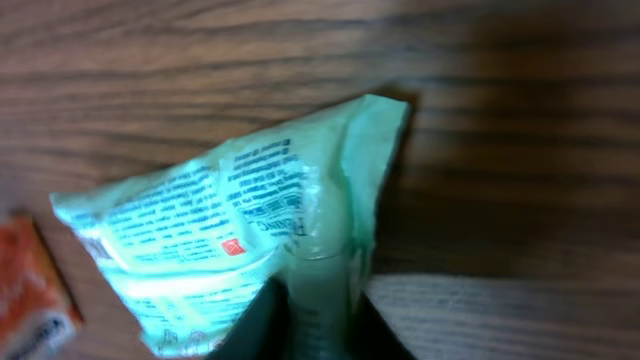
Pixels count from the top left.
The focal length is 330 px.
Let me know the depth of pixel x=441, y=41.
72 millimeters
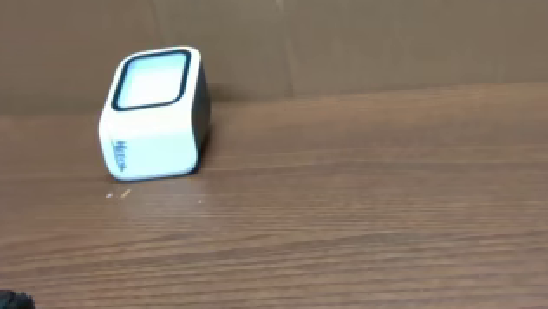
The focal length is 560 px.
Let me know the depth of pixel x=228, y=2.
623 millimeters
